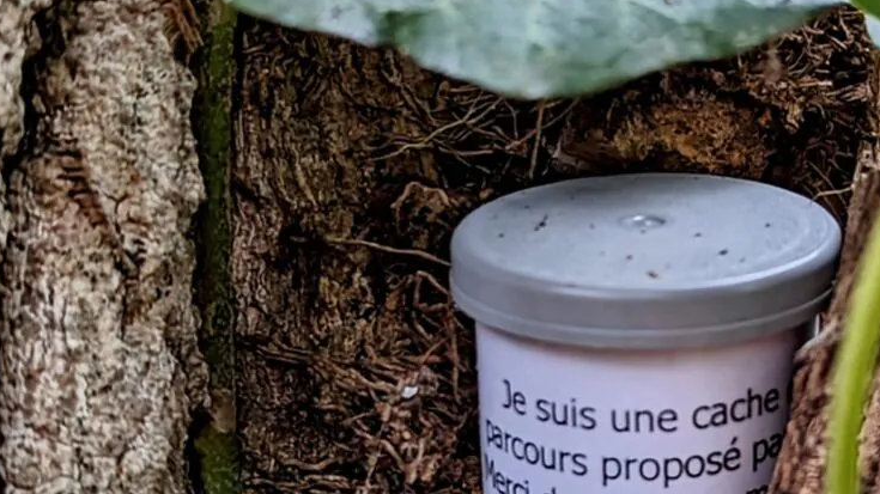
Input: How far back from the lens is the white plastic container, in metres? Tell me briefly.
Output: Around 0.220 m.
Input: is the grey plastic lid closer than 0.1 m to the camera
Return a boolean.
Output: false
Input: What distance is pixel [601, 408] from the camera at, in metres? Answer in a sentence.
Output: Its depth is about 0.220 m.
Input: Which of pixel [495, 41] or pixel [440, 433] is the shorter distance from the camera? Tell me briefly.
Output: Pixel [495, 41].
